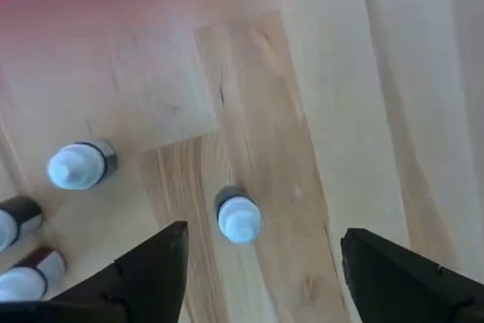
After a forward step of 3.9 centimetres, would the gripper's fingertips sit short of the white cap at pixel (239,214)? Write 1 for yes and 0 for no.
0
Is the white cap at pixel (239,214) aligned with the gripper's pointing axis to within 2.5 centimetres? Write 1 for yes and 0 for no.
1
